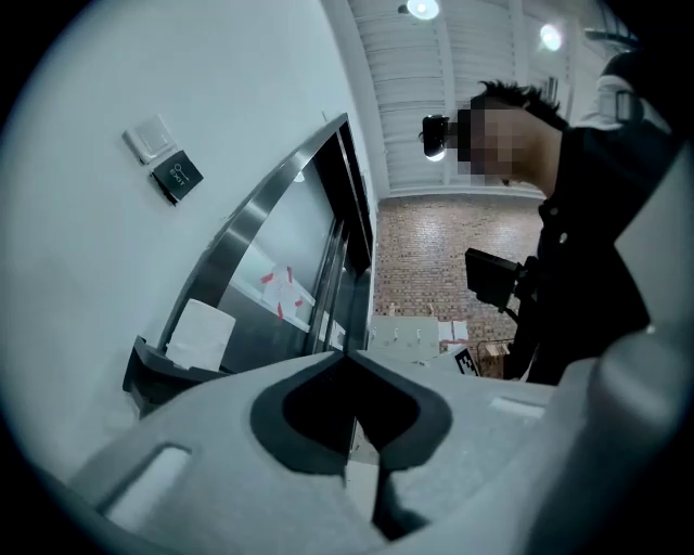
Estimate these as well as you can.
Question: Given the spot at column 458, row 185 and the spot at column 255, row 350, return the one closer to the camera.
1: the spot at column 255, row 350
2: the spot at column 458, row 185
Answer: 1

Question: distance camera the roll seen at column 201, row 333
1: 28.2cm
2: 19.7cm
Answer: 2

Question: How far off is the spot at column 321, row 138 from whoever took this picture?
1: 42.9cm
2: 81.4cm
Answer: 2

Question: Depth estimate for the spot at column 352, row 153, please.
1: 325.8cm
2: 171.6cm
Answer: 2

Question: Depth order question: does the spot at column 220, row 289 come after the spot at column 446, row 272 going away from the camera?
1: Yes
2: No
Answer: 2

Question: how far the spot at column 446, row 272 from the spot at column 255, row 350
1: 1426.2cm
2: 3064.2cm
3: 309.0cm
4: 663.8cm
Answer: 3

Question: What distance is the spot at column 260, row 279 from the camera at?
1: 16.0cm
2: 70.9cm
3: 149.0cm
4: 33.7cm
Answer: 2

